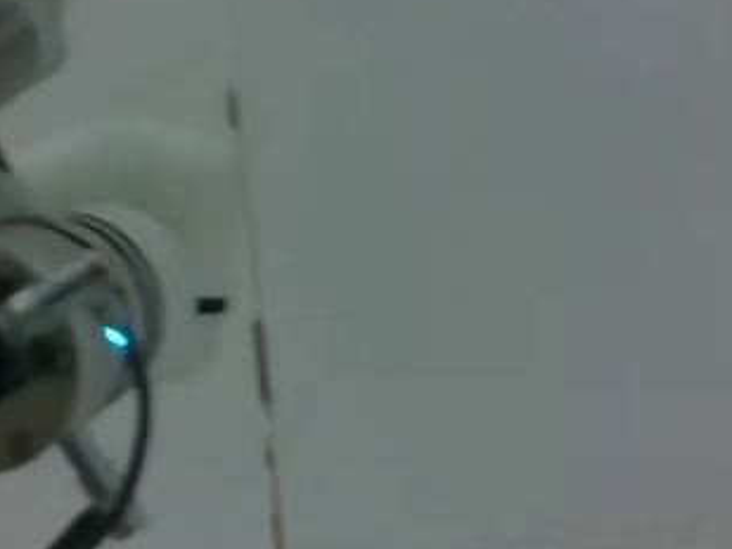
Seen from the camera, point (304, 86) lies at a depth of 74.4 centimetres.
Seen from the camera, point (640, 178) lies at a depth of 81.3 centimetres.
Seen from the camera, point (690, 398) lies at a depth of 85.8 centimetres.
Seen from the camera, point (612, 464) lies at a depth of 86.1 centimetres.
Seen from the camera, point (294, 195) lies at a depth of 78.8 centimetres.
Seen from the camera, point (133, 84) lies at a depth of 73.3 centimetres.
